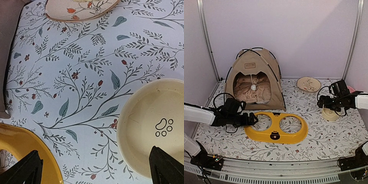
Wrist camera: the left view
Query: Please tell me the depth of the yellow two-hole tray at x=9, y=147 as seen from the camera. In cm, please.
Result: 18.9 centimetres
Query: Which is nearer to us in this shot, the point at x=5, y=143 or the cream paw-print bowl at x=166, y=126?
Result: the cream paw-print bowl at x=166, y=126
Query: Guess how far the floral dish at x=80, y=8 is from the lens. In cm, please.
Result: 24.2 centimetres
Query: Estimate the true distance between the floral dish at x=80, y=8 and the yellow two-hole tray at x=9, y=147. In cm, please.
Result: 31.2 centimetres
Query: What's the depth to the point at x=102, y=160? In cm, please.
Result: 17.9 centimetres
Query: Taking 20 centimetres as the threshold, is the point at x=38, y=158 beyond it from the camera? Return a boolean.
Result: false
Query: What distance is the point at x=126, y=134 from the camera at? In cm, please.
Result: 16.1 centimetres
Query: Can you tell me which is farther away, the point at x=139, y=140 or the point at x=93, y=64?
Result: the point at x=93, y=64
